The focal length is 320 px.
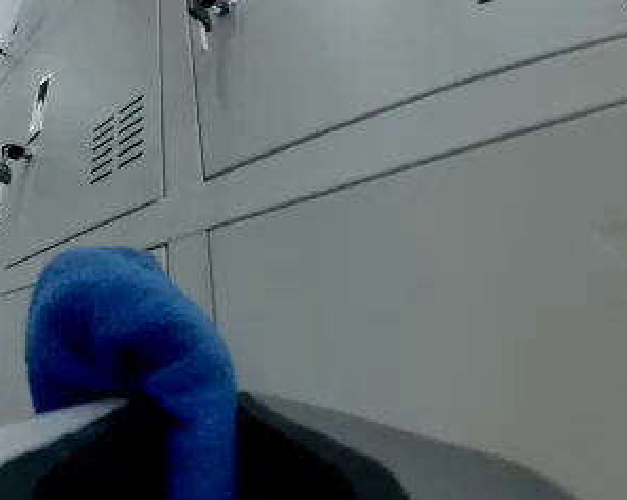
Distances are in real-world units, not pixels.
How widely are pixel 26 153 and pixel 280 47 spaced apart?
341mm

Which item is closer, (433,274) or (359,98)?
(433,274)

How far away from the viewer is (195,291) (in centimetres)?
16.5

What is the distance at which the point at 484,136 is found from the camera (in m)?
0.136

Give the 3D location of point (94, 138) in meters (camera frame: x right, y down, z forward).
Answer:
(-0.187, -0.101, 0.226)

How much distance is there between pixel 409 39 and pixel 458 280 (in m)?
0.119

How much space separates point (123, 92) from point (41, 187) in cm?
14.4

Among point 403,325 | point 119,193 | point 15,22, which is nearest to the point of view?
point 403,325

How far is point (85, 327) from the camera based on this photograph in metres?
0.074

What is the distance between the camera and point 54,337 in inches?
2.82

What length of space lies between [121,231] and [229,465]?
0.169m

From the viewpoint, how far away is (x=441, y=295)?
0.131 metres

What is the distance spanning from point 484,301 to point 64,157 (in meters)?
0.342

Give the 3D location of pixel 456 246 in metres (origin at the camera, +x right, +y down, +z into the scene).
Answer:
(0.057, -0.001, 0.133)

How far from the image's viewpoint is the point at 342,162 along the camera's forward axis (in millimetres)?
153

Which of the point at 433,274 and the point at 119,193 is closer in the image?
the point at 433,274

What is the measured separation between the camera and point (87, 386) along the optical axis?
2.97 inches

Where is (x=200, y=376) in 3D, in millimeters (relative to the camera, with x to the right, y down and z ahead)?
(-30, 36, 84)

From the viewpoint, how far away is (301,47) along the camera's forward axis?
0.563 feet

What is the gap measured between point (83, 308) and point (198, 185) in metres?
0.118

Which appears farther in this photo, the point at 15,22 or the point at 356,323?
the point at 15,22

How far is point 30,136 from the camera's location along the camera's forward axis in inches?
11.14

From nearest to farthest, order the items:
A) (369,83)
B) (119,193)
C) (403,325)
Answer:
(403,325) < (369,83) < (119,193)
